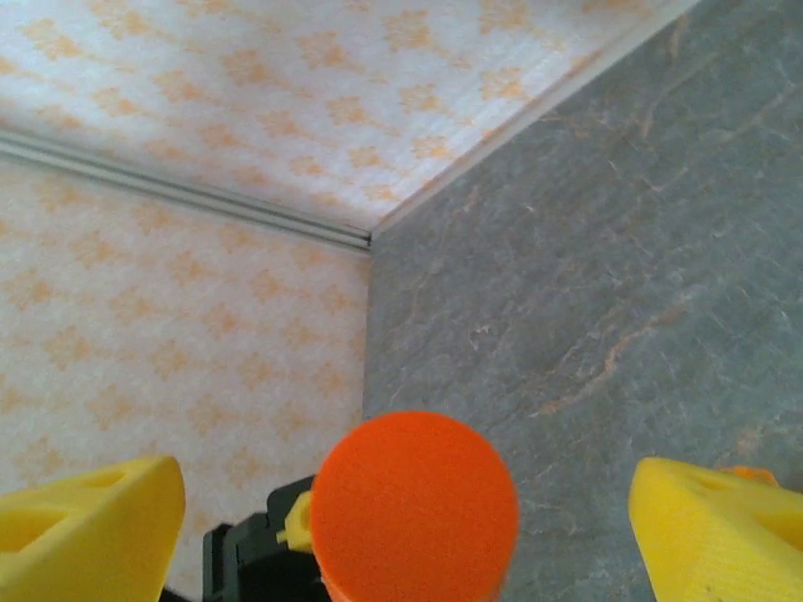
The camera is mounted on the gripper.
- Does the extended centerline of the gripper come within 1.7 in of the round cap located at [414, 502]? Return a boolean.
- True
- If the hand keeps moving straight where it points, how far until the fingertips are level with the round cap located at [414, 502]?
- 1.7 cm.
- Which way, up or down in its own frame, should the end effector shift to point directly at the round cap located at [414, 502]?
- Down.
